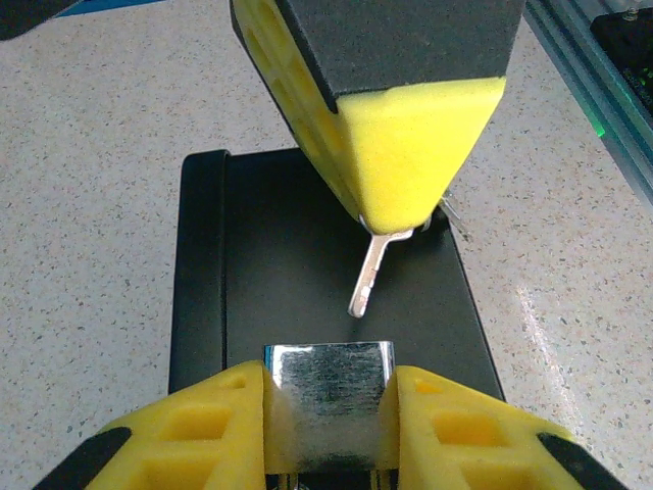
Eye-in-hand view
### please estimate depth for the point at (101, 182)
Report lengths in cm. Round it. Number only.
37

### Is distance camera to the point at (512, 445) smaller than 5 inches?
yes

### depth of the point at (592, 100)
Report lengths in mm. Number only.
376

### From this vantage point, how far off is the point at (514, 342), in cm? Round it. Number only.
27

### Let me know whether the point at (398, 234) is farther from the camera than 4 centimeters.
yes

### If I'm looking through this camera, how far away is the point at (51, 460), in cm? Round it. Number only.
26

